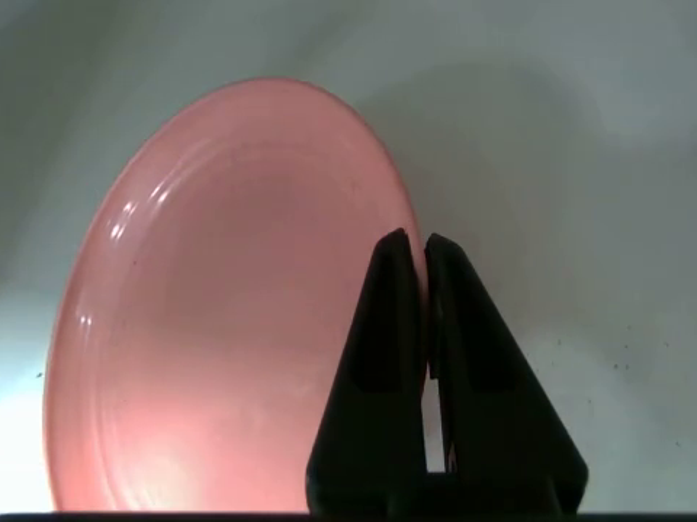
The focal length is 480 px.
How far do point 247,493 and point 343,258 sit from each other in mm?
82

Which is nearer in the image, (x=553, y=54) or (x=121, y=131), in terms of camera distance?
(x=553, y=54)

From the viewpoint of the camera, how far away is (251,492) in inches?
6.05

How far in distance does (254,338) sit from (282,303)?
1.6 cm

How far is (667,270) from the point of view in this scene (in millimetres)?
134

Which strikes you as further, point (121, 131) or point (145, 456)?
point (121, 131)

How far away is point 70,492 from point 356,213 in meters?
0.141

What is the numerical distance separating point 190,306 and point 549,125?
0.152 metres

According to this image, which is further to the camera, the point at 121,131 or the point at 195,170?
the point at 121,131

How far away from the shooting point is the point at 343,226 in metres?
0.146

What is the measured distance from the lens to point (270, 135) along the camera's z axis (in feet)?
0.514

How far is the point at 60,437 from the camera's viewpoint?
17.8cm

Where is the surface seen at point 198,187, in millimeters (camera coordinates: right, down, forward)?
(-54, -27, 177)

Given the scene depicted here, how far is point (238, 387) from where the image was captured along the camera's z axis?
16.4 centimetres

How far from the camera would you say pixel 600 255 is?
14.3cm

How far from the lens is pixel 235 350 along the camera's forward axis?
16.6 centimetres

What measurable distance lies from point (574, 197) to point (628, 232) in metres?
0.022

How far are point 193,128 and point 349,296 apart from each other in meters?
0.087

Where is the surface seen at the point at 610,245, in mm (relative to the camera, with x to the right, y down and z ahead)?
(84, -5, 144)

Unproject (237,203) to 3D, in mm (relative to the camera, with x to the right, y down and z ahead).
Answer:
(-38, -20, 168)

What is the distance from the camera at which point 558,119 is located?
0.586 ft
